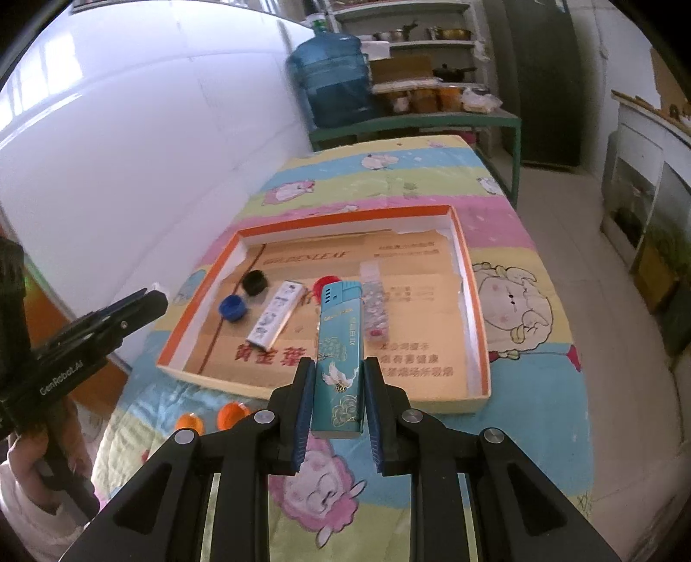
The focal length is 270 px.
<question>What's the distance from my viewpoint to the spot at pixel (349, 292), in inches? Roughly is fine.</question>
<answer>6 in</answer>
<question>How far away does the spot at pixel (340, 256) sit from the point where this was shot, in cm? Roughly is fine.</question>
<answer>31 cm</answer>
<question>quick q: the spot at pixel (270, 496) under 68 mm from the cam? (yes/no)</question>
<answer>no</answer>
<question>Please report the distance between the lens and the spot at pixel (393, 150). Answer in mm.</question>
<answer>557 mm</answer>
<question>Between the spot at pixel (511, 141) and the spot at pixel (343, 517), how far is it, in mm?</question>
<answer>2358 mm</answer>
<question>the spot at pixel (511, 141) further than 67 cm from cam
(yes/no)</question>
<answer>yes</answer>
